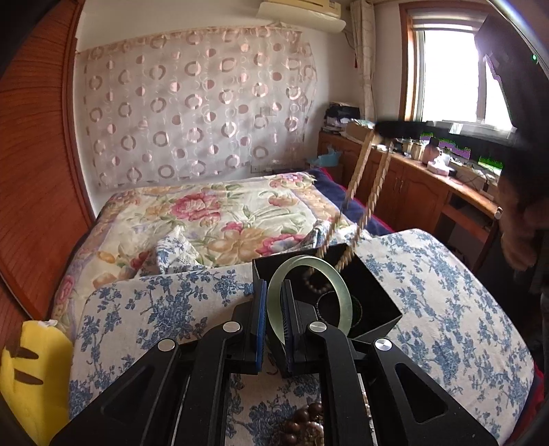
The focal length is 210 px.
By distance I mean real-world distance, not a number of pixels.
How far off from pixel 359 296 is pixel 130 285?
0.327 m

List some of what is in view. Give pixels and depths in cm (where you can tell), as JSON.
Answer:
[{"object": "wooden cabinet", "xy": [412, 192], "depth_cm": 122.7}, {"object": "flowered quilt", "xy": [220, 213], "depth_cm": 101.4}, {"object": "pale green jade bangle", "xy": [338, 292]}, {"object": "brown bead bracelet", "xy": [314, 283]}, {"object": "yellow plush toy", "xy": [31, 371]}, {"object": "open black jewelry box", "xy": [374, 292], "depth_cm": 22.0}]

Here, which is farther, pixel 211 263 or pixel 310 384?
pixel 211 263

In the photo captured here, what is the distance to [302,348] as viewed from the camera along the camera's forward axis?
73 millimetres

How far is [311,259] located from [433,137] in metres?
0.127

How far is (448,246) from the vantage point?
4.167ft

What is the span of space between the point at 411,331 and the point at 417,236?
255 mm

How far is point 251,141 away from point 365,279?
1.970 metres

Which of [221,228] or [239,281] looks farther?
[221,228]

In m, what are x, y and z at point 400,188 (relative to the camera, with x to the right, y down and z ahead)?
(0.920, -0.331, 1.322)

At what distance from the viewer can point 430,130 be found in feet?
0.320

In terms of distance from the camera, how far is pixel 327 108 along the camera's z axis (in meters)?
1.950

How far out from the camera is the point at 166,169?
1.759 m

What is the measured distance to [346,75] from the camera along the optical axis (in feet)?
5.788

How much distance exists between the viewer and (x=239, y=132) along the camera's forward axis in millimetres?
1835

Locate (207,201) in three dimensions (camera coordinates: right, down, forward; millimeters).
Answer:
(-367, -177, 1111)

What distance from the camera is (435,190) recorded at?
103.6cm
